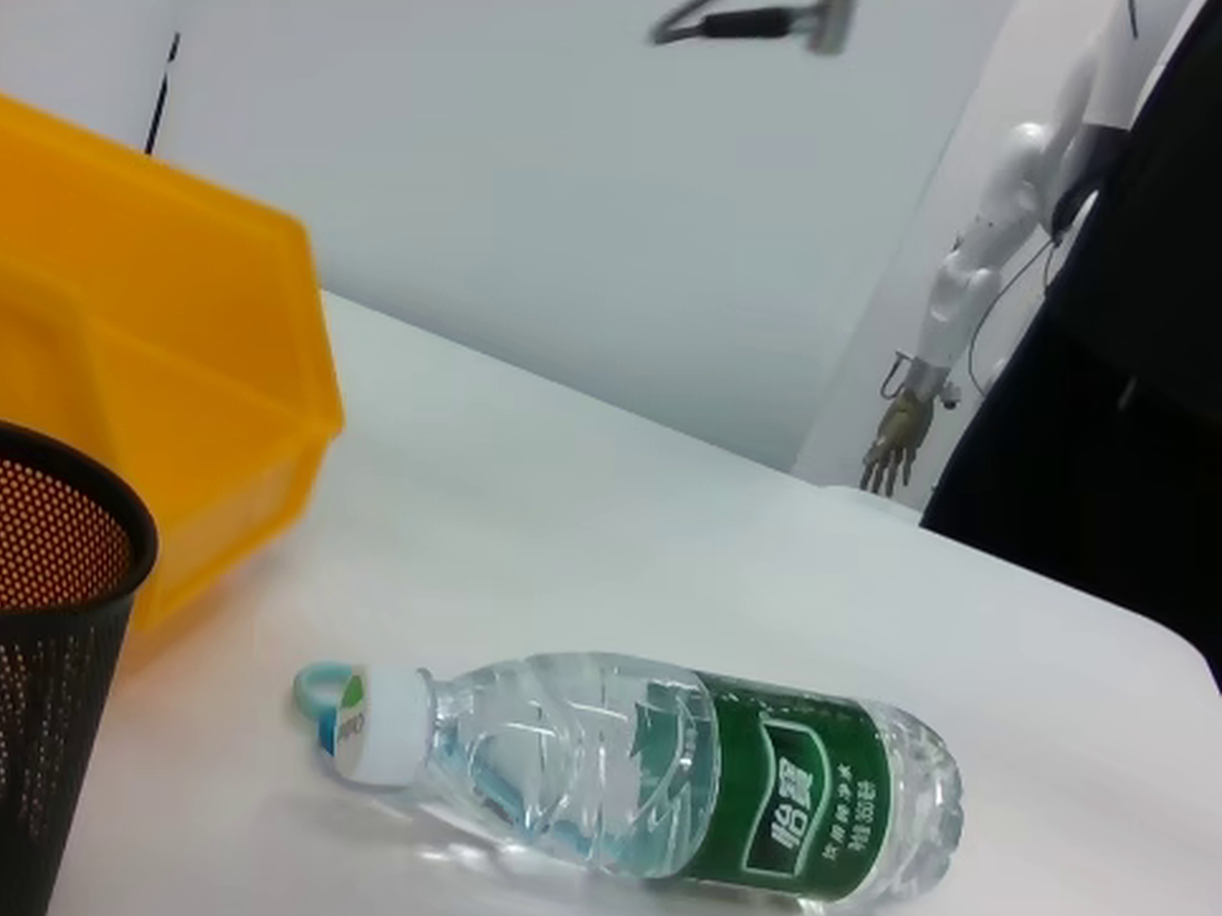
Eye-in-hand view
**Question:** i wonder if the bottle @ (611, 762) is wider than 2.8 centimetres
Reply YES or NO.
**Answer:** YES

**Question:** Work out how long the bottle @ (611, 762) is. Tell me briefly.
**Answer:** close to 18.0 centimetres

